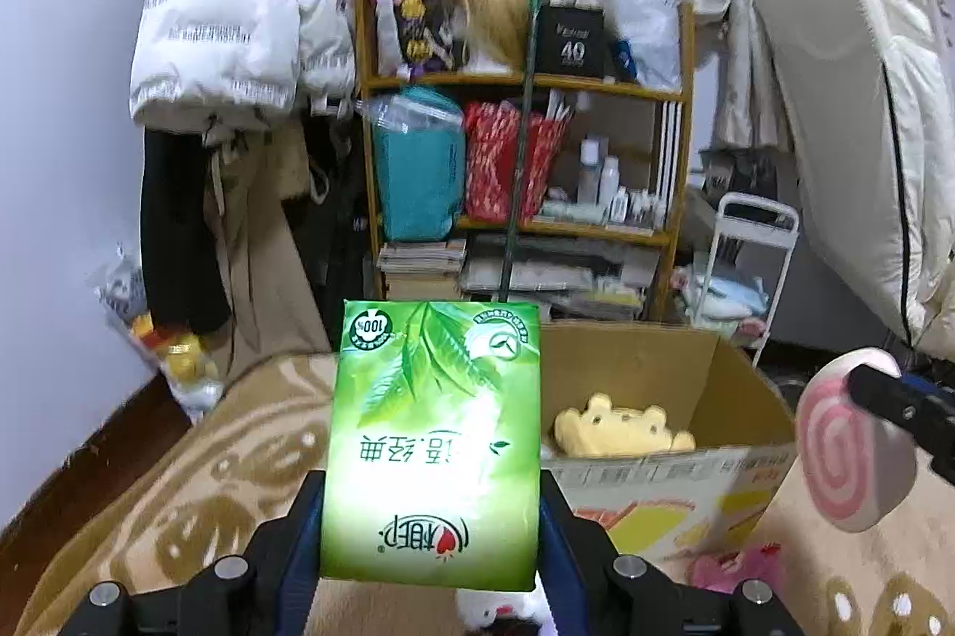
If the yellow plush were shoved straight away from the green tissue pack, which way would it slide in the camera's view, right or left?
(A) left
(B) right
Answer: (B)
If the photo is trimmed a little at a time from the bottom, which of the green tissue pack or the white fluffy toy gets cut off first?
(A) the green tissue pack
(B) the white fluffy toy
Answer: (B)
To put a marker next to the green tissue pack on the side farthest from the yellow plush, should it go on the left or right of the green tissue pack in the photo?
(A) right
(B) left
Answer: (B)
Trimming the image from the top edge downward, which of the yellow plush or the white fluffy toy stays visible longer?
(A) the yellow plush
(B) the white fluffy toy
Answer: (B)
